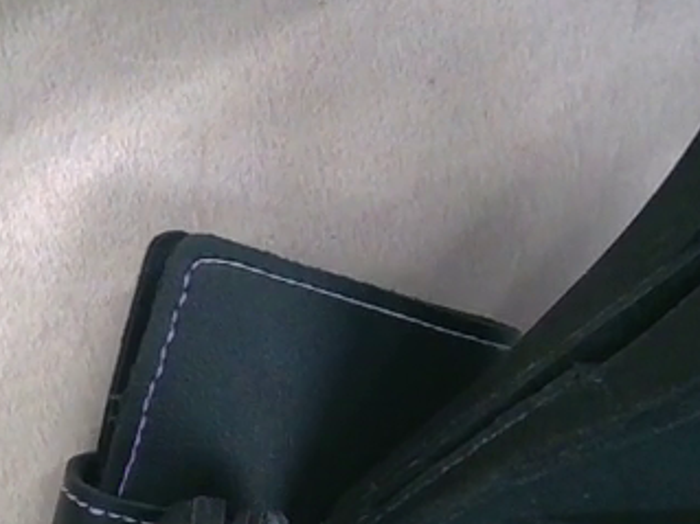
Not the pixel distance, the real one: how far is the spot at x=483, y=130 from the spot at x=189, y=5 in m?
approx. 0.063m
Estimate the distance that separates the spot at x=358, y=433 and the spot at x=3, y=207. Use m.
approx. 0.070m
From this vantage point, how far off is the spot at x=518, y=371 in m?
approx. 0.134m
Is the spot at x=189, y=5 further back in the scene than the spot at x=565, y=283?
no
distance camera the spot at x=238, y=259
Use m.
approx. 0.148m
